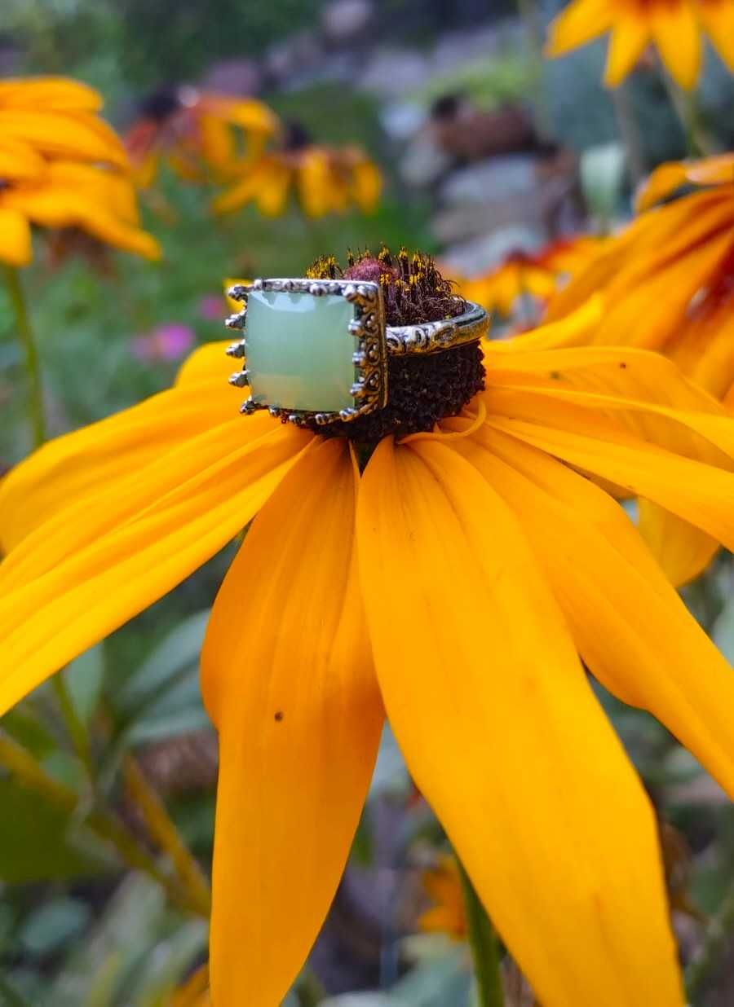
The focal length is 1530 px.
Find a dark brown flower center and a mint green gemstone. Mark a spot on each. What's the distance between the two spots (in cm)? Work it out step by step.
Dark brown flower center: pixel (409, 372), depth ≈ 15.7 cm
Mint green gemstone: pixel (299, 350), depth ≈ 15.2 cm
Difference in the image plane ≈ 1.1 cm
Depth difference = 15.7 - 15.2 = 0.5 cm
Total distance = √(difference in the image plane² + depth difference²) = √(1.1² + 0.5²) = 1.2 cm
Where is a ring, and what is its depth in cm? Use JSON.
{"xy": [329, 346], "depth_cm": 15.1}
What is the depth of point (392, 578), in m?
0.137
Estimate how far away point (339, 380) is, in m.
0.149
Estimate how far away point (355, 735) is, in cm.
13.6
